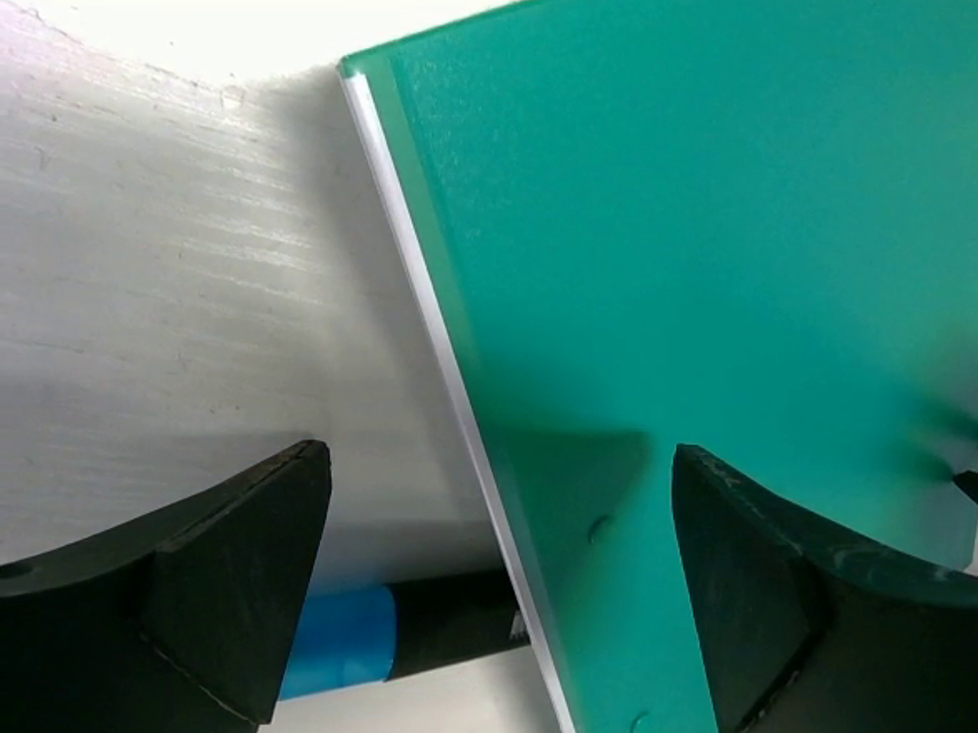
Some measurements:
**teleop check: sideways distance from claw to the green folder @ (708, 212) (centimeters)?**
4.8 cm to the right.

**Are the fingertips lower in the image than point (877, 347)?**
Yes.

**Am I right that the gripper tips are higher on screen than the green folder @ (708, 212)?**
No.

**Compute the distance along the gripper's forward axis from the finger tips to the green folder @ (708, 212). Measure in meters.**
0.044 m.

